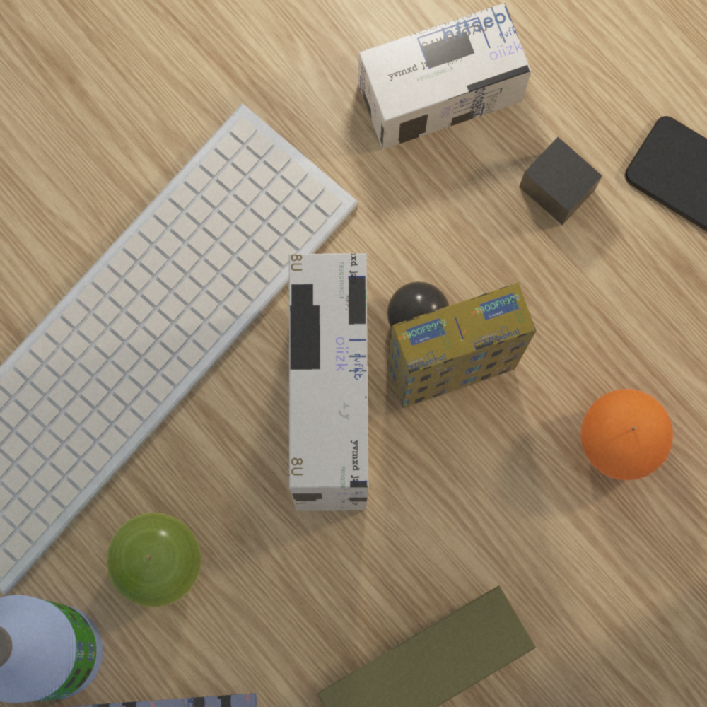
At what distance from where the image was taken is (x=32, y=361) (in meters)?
1.528

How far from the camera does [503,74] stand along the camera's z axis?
1.501 m

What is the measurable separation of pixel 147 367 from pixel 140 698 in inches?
10.57

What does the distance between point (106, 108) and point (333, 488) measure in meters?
0.435

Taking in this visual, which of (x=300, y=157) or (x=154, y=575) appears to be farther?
(x=300, y=157)

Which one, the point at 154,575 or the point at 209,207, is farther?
the point at 209,207

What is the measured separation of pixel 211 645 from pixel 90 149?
42.9 centimetres

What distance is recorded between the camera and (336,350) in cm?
135.1

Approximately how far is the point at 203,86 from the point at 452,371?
35.3 cm

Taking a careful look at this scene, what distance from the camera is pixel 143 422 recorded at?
4.995 ft

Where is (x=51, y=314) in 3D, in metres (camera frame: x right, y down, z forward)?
(-0.249, -0.032, 1.537)

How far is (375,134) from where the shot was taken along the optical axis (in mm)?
1579

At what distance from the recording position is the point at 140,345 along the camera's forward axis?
1530mm

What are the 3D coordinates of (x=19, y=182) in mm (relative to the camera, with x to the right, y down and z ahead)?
(-282, -144, 1571)

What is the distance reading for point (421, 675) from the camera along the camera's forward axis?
141.6 cm

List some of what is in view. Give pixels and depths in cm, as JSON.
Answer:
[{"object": "box", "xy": [443, 76], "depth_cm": 150.1}]

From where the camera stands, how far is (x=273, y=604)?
151.2 cm

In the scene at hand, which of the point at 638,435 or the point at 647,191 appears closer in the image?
the point at 638,435
